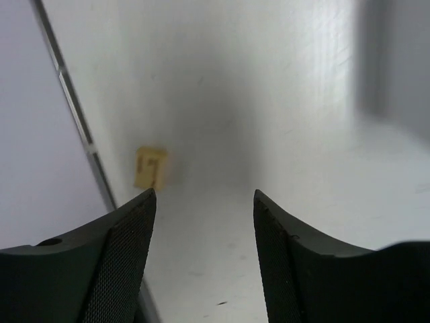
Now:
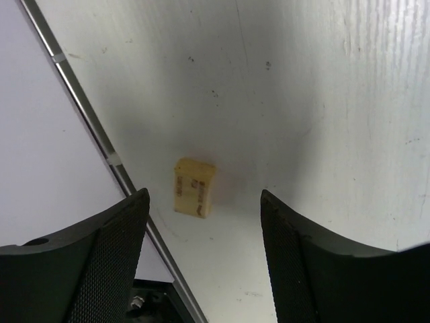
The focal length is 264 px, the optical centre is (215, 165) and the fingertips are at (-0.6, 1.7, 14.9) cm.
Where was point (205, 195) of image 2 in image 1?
[157, 171]
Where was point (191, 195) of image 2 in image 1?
[147, 172]
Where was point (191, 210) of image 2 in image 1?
[147, 185]
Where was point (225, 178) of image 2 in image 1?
[173, 162]
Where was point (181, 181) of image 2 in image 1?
[140, 161]
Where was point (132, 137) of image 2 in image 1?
[108, 130]
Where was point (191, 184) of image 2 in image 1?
[148, 162]
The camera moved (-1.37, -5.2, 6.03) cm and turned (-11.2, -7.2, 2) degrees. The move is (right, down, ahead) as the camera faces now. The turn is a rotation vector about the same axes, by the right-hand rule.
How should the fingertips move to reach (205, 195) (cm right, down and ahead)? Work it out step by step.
In image 1: (157, 171)
Lens distortion: small
Corrected for the turn = (157, 171) rotated by (11.2, 7.2, -2) degrees = (190, 121)
Disparity in y = 121 − 195 = -74 px
Pixels from centre = 121 − 165 = -44 px
Depth = (focal length × move down − pixels from centre × move ahead) / disparity = (264 × (-5.2) − (-44) × 6.03) / (-74) = (-1372.8 − (-265.32)) / (-74) = -1107.48 / (-74) = 15.0 cm
Right of the camera = (x − centre x) × depth / focal length = (205 − 215) × 15.0 / 264 = -0.6 cm
Down from the camera = (y − centre y) × depth / focal length = (195 − 165) × 15.0 / 264 = 1.7 cm
Offset = (right, down, depth) − fingertips = (-0.6, 1.7, 15.0) − (-0.6, 1.7, 14.9) = (0.0, 0.0, 0.1) cm
Would closing now pinch that exact spot? yes
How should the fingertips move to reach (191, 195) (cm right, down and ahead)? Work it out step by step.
In image 1: (147, 172)
Lens distortion: small
Corrected for the turn = (147, 172) rotated by (11.2, 7.2, -2) degrees = (180, 122)
Disparity in y = 122 − 195 = -73 px
Pixels from centre = 122 − 165 = -43 px
Depth = (focal length × move down − pixels from centre × move ahead) / disparity = (264 × (-5.2) − (-43) × 6.03) / (-73) = (-1372.8 − (-259.29)) / (-73) = -1113.51 / (-73) = 15.3 cm
Right of the camera = (x − centre x) × depth / focal length = (191 − 215) × 15.3 / 264 = -1.4 cm
Down from the camera = (y − centre y) × depth / focal length = (195 − 165) × 15.3 / 264 = 1.7 cm
Offset = (right, down, depth) − fingertips = (-1.4, 1.7, 15.3) − (-0.6, 1.7, 14.9) = (-0.8, 0.0, 0.4) cm
Would closing now pinch that exact spot? yes
